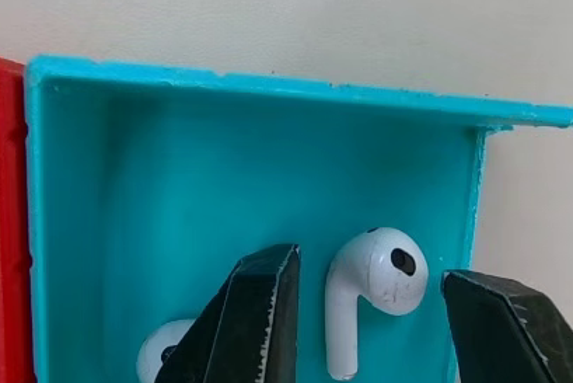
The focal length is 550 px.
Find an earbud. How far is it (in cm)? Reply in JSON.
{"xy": [370, 278], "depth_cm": 9.5}
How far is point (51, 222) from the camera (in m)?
0.073
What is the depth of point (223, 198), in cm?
10.3
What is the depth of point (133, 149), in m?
0.101
